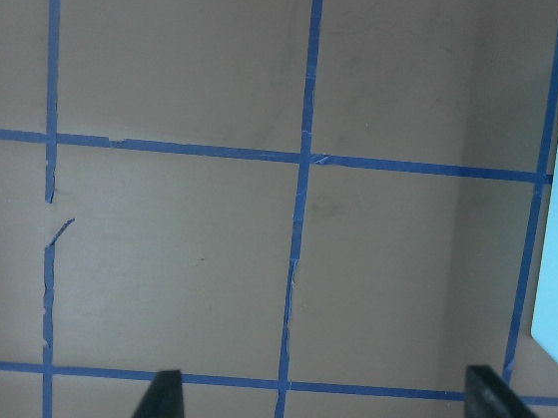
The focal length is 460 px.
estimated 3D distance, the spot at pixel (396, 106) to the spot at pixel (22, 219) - 38.5 centimeters
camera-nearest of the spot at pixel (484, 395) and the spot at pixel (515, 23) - the spot at pixel (484, 395)
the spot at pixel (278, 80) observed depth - 44.4 centimeters
